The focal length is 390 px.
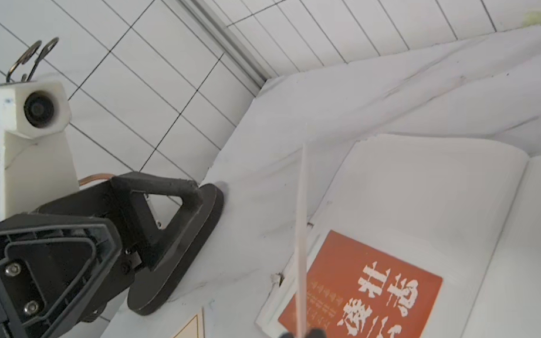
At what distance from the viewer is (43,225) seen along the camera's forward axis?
0.707ft

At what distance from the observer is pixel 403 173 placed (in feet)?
1.340

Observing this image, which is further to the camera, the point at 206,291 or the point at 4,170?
the point at 206,291

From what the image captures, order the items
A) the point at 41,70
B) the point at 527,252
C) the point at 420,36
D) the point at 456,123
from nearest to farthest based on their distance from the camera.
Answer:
the point at 527,252 < the point at 456,123 < the point at 420,36 < the point at 41,70

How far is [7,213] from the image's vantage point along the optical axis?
257 mm

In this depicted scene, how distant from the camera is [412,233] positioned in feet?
1.171

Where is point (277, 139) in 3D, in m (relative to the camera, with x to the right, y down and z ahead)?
(0.015, -0.051, 0.683)

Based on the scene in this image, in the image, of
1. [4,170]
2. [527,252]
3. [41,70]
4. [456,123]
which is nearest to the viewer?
[4,170]

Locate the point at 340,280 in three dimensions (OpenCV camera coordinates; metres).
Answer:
(0.069, 0.098, 0.386)

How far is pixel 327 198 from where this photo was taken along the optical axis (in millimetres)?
491

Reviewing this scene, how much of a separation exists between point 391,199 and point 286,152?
0.881 ft

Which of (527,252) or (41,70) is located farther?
(41,70)

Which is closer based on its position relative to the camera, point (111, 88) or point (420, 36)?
point (420, 36)

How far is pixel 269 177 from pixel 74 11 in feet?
1.442

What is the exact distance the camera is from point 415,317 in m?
0.309

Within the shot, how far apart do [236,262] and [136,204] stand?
29.1 cm

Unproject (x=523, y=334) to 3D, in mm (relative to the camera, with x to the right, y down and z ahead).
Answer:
(173, 104, 267)

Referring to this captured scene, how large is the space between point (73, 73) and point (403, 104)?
1.832 ft

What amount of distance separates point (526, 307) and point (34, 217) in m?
0.316

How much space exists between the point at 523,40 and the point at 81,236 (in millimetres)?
471

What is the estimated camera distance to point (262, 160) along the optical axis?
674mm

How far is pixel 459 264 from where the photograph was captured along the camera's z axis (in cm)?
31.9

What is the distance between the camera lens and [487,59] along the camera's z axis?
1.453 feet
